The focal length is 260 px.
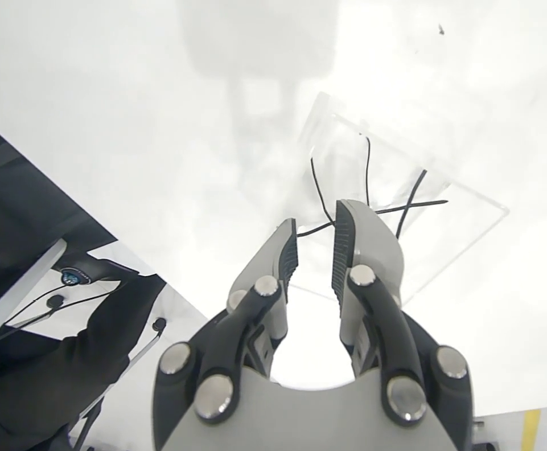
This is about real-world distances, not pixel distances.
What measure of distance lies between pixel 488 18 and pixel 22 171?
0.683 m

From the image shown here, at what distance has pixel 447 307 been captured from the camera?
0.644 feet

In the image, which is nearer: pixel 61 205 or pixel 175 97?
pixel 175 97

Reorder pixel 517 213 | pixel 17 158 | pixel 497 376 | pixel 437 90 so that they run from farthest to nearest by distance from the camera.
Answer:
pixel 17 158
pixel 497 376
pixel 517 213
pixel 437 90

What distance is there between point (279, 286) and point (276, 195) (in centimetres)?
8.4

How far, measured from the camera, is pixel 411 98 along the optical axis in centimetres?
11.6

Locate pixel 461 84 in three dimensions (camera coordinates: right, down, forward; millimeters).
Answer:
(92, -69, 108)

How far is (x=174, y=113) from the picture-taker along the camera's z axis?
0.473 feet

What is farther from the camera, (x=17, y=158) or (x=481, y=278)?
(x=17, y=158)

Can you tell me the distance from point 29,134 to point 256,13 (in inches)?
5.66

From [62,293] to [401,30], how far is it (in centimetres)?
173.5

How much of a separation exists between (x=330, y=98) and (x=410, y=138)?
0.161 feet

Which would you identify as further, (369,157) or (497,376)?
(497,376)

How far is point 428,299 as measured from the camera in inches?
7.64

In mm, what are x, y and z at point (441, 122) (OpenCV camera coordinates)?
(89, -54, 119)

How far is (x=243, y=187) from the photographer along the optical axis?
0.163m

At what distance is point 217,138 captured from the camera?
0.484 ft

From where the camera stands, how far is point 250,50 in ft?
0.393

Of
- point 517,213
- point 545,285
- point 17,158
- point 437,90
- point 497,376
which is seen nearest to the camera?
point 437,90

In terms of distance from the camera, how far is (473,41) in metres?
0.098

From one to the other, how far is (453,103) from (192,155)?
14.5 centimetres

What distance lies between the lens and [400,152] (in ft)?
0.433

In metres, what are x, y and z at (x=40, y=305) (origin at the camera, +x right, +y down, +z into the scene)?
(-1.123, 0.390, 1.481)
